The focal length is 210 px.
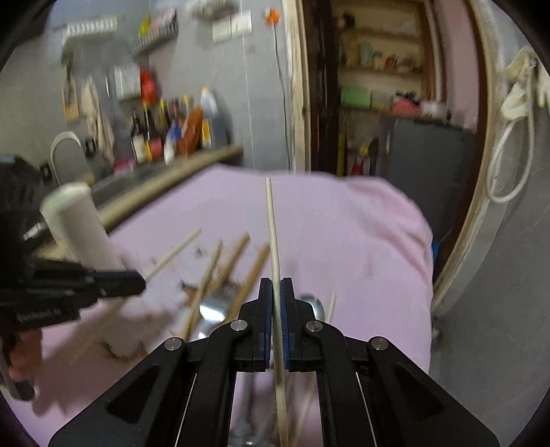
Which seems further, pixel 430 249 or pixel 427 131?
pixel 427 131

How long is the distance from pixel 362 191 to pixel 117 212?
1.661 feet

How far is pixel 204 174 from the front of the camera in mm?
477

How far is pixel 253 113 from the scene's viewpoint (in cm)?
68.7

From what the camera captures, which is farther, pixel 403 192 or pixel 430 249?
pixel 403 192

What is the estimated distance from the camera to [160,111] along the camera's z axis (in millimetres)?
738

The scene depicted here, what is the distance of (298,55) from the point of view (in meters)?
0.516

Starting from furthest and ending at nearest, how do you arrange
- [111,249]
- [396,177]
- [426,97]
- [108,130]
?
[426,97]
[396,177]
[108,130]
[111,249]

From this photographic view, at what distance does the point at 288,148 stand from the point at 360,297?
64.3 cm

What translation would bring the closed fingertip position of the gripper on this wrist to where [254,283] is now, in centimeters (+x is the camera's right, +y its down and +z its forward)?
(-1.9, 1.9, 8.2)

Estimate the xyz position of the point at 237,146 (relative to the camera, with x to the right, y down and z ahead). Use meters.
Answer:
(-0.138, -0.325, 0.775)

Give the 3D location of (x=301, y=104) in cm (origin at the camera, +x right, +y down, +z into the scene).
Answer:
(9.5, -41.9, 61.4)

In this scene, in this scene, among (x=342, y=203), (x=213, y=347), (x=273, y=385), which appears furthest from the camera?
(x=342, y=203)

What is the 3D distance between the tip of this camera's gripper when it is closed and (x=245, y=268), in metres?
0.105

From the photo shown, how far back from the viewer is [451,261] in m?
0.658

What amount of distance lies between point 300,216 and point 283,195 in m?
0.072

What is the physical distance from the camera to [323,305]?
0.180 meters

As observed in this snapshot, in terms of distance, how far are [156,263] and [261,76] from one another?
682 millimetres

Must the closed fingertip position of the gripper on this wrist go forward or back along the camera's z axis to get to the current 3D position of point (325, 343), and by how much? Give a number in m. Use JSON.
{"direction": "back", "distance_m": 0.062}

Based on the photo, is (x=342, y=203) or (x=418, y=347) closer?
(x=418, y=347)

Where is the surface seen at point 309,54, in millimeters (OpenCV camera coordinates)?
(130, -622, 550)

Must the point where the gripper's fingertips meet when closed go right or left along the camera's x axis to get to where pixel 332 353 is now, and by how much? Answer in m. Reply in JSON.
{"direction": "right", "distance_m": 0.019}

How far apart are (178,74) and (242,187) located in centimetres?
77.4

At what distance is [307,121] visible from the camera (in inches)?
26.16

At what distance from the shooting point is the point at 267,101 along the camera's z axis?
0.644 meters

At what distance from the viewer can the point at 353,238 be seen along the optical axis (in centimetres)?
25.1

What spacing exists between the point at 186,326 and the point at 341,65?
2020mm
